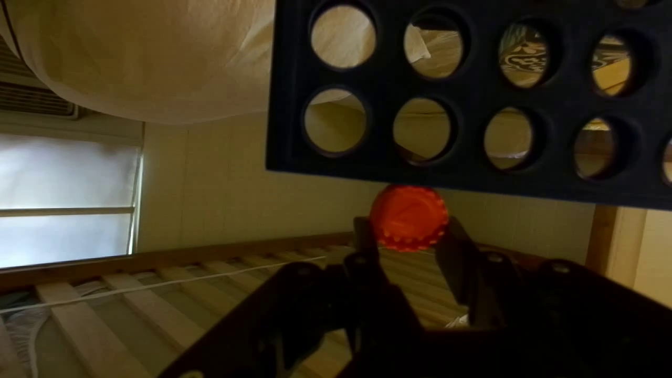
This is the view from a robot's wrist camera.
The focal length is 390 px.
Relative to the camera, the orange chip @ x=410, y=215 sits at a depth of 0.159m.
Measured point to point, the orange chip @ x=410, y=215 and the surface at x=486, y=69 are 0.063m apart.
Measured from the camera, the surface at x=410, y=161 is 0.147m away.
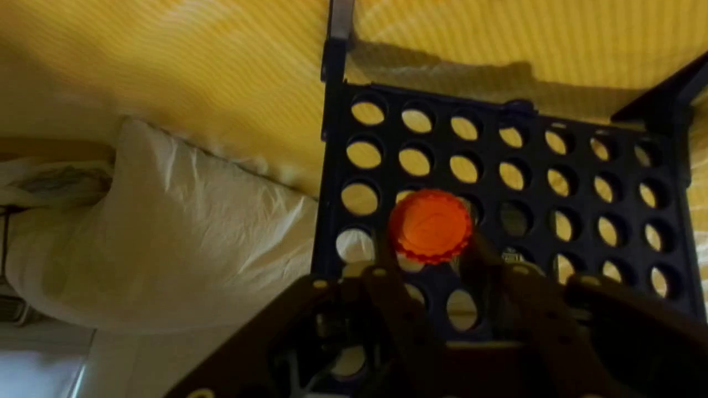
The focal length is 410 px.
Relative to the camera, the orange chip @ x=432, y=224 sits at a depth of 0.151m.
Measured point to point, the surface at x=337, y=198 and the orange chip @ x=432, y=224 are 0.105m apart.
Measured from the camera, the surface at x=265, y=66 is 0.320m away.
